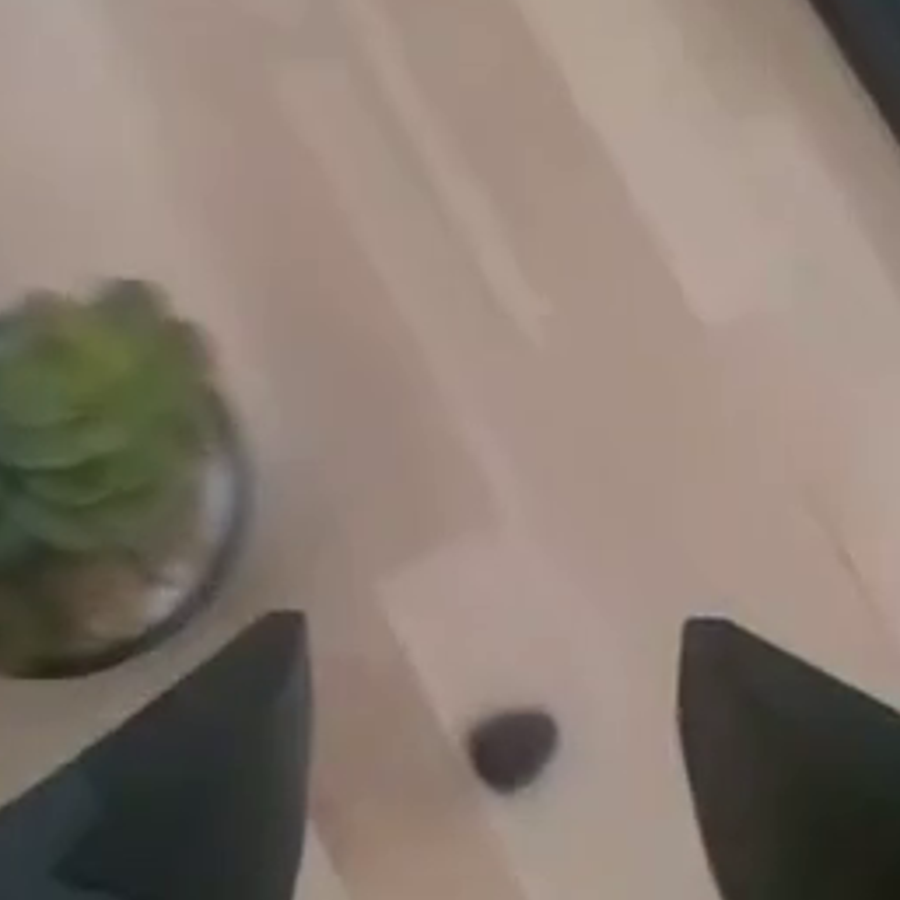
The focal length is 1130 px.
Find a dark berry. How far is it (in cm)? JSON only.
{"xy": [509, 747], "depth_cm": 34.6}
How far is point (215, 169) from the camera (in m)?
0.39
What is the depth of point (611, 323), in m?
0.39
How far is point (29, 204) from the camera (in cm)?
38.2
